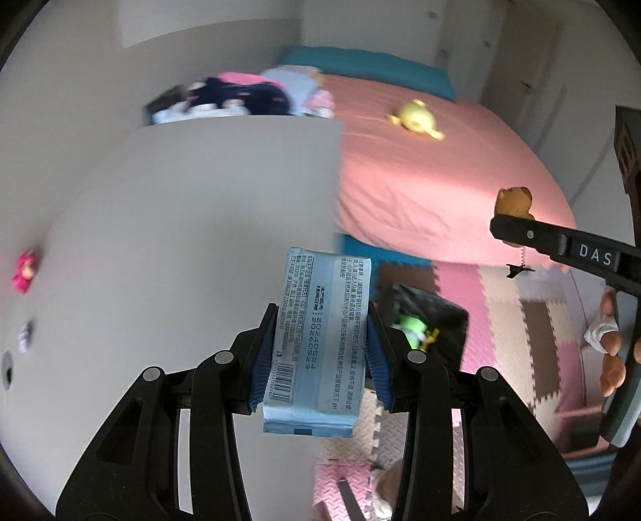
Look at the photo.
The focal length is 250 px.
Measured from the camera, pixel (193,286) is 206 mm away.
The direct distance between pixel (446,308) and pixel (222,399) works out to 872 mm.
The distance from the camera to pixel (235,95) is 530 mm.
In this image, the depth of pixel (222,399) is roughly 56 mm.
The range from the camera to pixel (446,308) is 779 mm.
